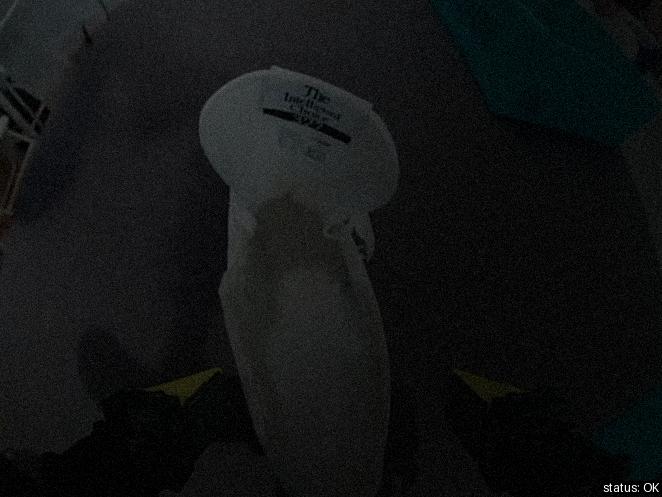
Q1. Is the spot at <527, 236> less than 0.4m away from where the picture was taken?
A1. yes

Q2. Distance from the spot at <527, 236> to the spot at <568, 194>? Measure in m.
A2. Roughly 0.111m.

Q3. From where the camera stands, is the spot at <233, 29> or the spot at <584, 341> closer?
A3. Going with the spot at <584, 341>.

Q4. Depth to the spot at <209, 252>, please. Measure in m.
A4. I'd estimate 0.246m.

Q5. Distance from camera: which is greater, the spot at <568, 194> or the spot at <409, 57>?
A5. My answer is the spot at <409, 57>.

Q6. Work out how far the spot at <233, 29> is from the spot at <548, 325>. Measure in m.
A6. It comes to 0.545m.

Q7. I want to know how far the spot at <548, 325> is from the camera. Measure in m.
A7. That's 0.245m.

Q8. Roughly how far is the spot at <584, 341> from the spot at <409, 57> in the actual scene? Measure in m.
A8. The distance is about 0.409m.

